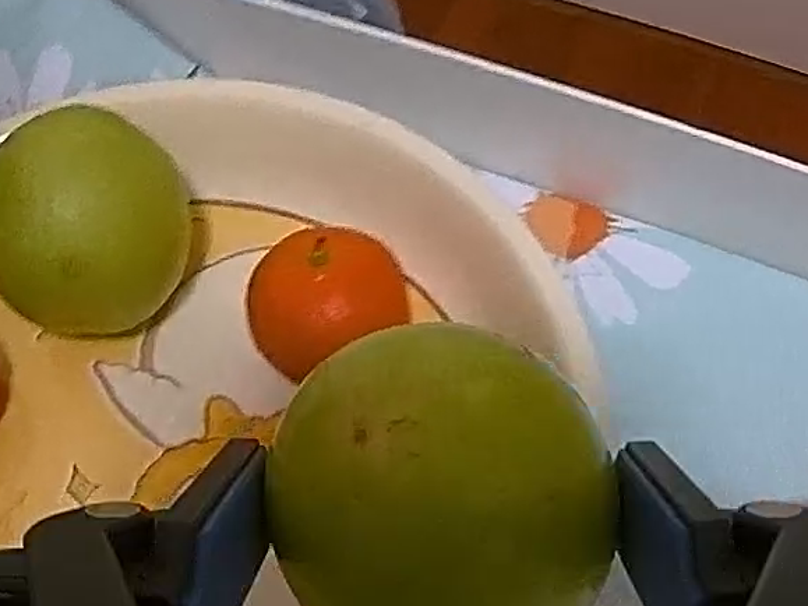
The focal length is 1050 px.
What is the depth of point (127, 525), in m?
0.099
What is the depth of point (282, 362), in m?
0.229
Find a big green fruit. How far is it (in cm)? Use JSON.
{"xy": [438, 481], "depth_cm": 11.4}
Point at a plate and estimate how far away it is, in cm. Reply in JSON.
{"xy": [106, 418], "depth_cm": 23.7}
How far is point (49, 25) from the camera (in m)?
0.279
